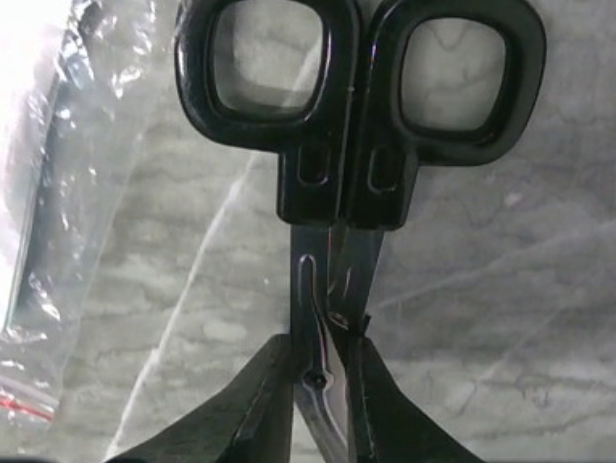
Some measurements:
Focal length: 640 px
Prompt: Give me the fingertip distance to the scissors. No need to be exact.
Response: 5 cm.

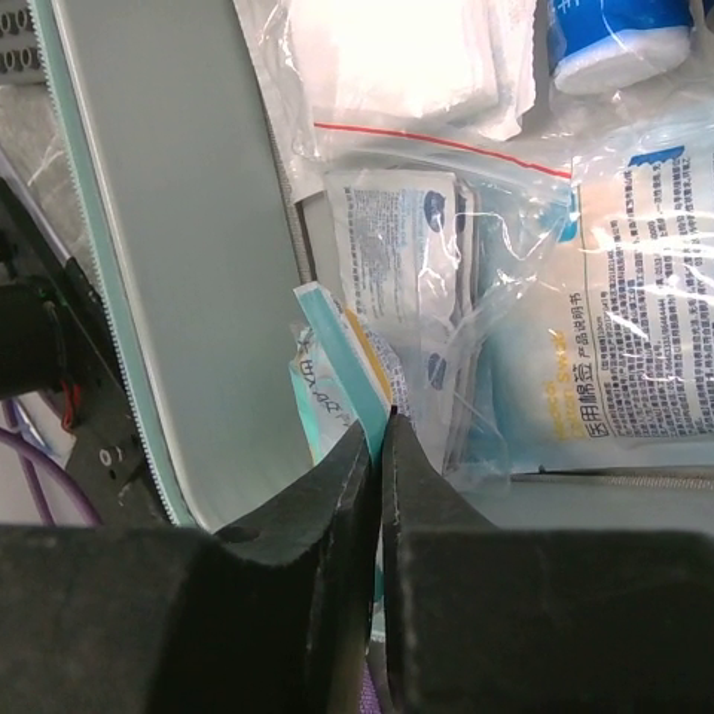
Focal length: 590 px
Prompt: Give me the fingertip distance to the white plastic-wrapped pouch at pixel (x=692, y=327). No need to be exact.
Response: 8 cm.

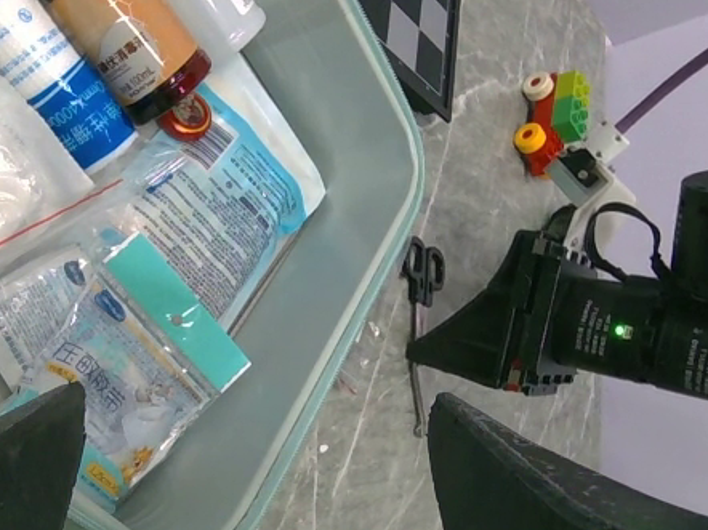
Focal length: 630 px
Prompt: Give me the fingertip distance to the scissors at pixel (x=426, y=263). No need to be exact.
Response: 36 cm.

